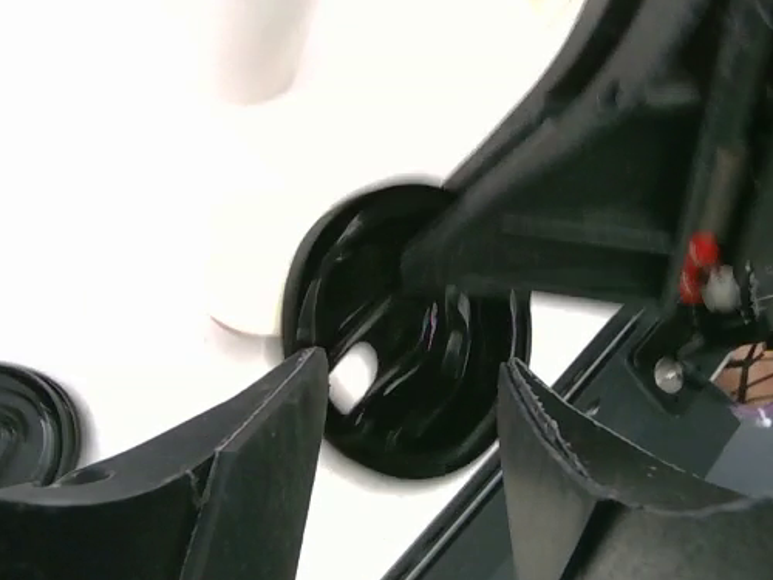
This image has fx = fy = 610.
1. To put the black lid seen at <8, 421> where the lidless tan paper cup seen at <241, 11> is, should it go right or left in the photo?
Right
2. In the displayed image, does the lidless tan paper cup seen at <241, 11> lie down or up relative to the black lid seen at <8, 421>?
Up
